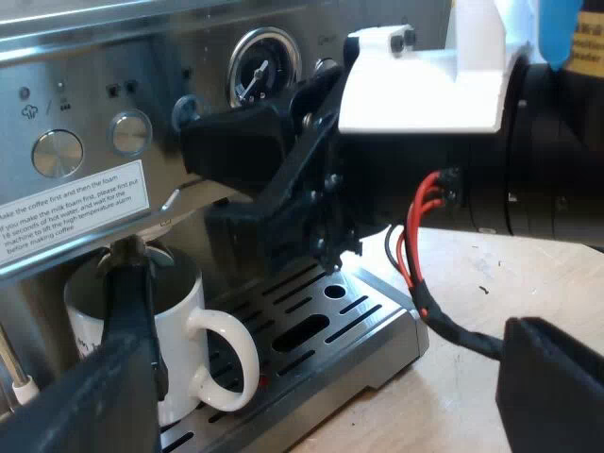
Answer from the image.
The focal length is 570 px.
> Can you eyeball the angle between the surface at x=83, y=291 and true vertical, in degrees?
86 degrees
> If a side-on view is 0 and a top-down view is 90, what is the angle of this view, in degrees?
33 degrees
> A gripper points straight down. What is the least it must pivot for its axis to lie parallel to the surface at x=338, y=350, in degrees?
85 degrees
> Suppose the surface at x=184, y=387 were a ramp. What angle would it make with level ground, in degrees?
89 degrees
